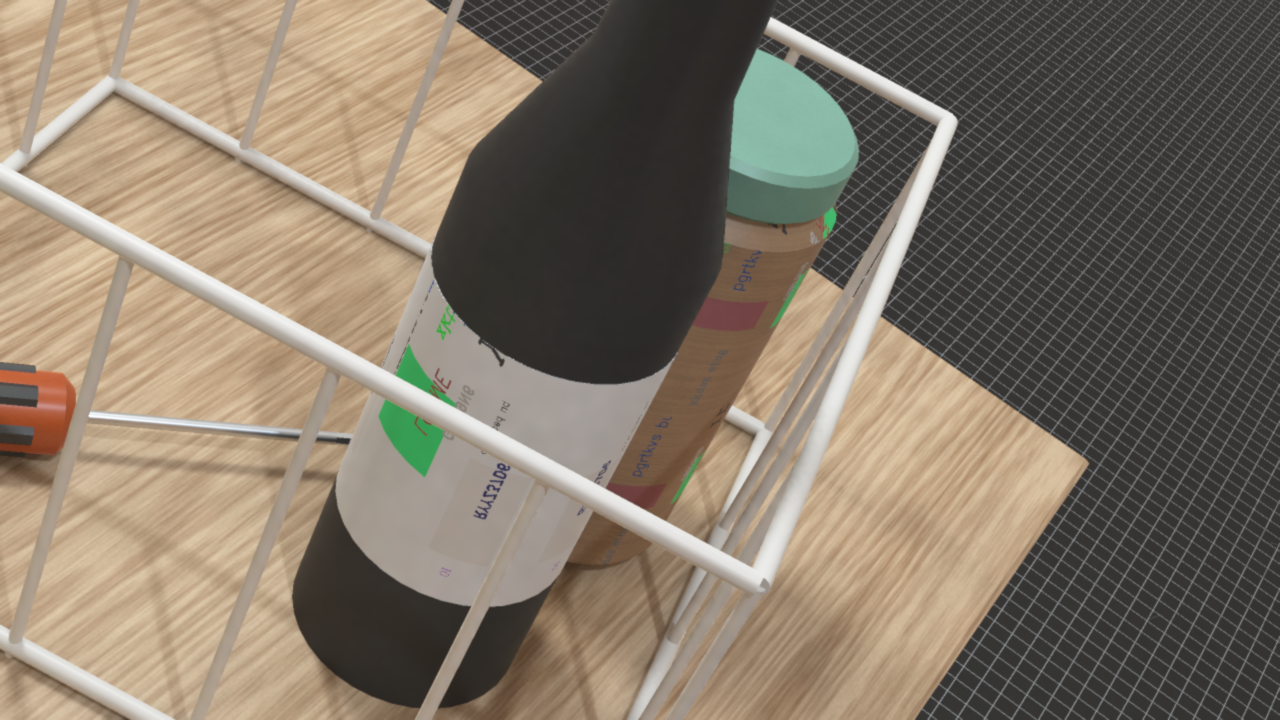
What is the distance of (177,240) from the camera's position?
60.2 centimetres

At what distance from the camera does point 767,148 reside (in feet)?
1.593

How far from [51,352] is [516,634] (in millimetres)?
151

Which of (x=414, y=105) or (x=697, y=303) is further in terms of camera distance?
(x=414, y=105)

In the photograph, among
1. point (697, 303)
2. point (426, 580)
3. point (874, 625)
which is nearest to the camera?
point (697, 303)

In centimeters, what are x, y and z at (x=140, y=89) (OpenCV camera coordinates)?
(-15.5, -8.4, 63.8)

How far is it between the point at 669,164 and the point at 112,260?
231 millimetres

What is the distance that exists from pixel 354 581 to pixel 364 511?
0.066 feet

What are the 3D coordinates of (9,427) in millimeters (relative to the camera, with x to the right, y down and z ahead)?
(-155, 17, 504)

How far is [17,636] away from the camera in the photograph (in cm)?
47.0

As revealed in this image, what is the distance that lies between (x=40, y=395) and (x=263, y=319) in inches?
5.35

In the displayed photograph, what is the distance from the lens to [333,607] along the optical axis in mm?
498

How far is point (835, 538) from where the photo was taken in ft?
2.021

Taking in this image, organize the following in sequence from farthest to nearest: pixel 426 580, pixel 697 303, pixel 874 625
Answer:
pixel 874 625
pixel 426 580
pixel 697 303

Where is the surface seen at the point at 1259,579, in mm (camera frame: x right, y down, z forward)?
(563, 200, 1871)

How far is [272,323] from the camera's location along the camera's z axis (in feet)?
1.299

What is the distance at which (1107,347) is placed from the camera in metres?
2.061

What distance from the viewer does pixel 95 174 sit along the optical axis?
1.999ft

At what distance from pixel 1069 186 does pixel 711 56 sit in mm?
1932

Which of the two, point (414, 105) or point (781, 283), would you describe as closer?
point (781, 283)

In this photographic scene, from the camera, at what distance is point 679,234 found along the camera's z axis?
0.424 m

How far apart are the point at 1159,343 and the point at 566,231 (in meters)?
1.772

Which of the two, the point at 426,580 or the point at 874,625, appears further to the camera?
the point at 874,625
